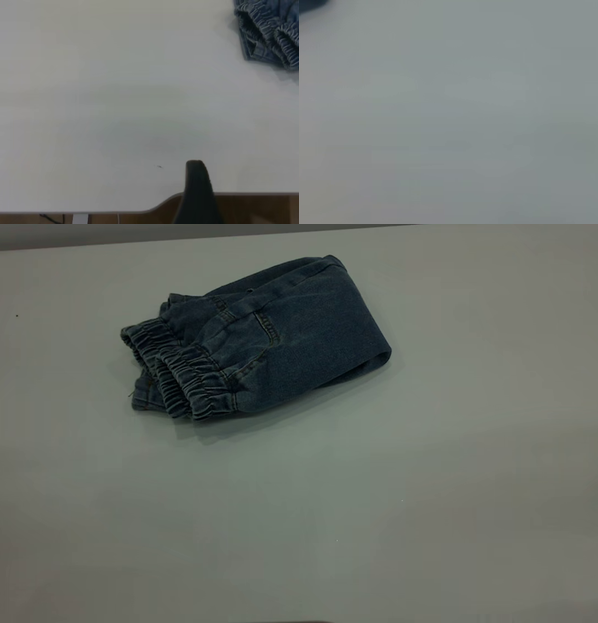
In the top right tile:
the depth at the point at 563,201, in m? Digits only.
0.429
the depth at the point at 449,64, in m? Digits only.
0.494
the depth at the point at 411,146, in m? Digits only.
0.462
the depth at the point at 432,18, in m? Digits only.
0.518
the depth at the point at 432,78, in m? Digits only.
0.488
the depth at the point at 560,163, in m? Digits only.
0.444
